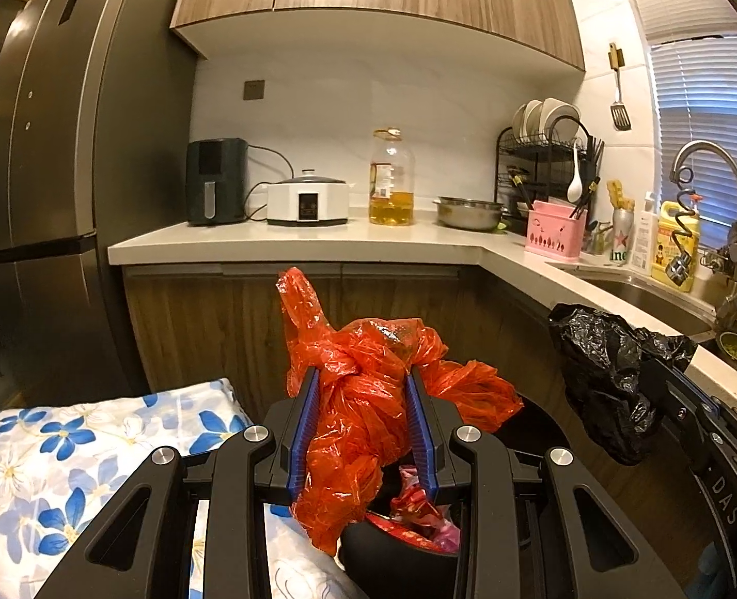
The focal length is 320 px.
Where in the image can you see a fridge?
[46, 175]

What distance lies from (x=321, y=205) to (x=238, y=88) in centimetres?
71.3

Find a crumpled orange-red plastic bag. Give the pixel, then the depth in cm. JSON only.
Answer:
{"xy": [366, 377], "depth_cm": 11.5}

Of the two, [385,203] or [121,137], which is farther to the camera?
[385,203]

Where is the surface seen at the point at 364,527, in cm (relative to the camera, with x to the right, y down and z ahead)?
(-0.2, 15.1, 16.9)

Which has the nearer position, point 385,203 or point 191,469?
point 191,469

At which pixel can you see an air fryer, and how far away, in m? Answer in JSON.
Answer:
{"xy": [217, 181], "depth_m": 0.899}

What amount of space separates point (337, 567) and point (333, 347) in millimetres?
235

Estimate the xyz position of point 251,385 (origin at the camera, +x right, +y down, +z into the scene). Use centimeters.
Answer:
(-32.8, 24.3, 81.9)

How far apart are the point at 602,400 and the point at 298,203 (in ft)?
2.96

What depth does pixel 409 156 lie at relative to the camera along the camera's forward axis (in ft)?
3.28

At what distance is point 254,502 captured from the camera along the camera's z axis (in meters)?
0.05

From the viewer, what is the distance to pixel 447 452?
0.236 feet

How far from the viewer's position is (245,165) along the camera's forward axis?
1.00 metres

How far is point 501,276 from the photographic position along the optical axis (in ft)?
2.08

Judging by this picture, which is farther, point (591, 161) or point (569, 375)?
point (591, 161)

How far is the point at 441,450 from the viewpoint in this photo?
72 mm

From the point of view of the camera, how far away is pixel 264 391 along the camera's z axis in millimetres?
829

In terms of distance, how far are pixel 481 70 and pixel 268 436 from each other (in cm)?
154.7

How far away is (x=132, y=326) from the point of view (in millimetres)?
744
